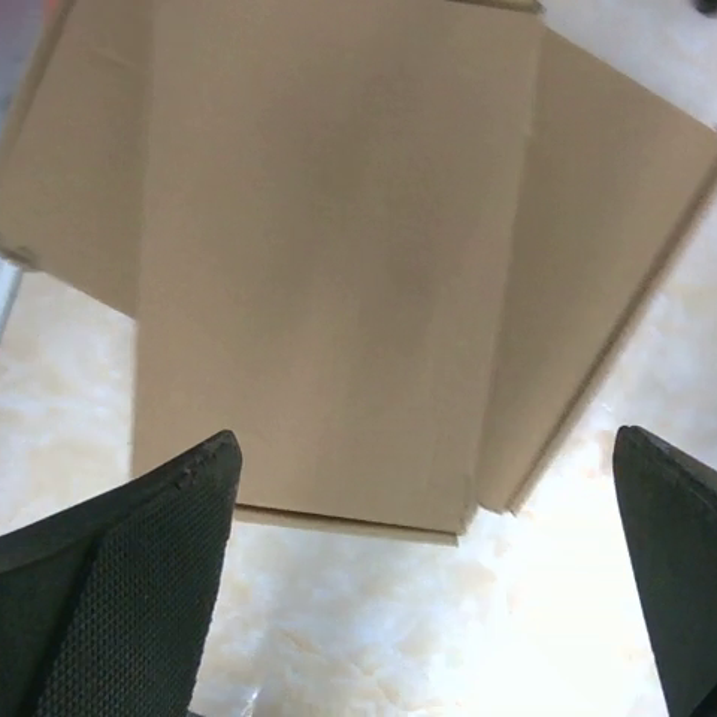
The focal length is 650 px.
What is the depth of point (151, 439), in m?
0.25
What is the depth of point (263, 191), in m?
0.23
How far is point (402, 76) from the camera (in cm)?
22.5
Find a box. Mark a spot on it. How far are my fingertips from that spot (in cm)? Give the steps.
Where the fingertips would meet: pixel (430, 442), depth: about 14.9 cm
Box: pixel (341, 269), depth: about 23.7 cm
Forward = object depth - fingertip depth = 23.7 - 14.9 = 8.8 cm
Right of the fingertips: about -3.3 cm
Down from the fingertips: about -5.2 cm
Distance = sqrt(forward^2 + right^2 + down^2) = sqrt(8.8^2 + (-3.3)^2 + (-5.2)^2) = 10.7 cm
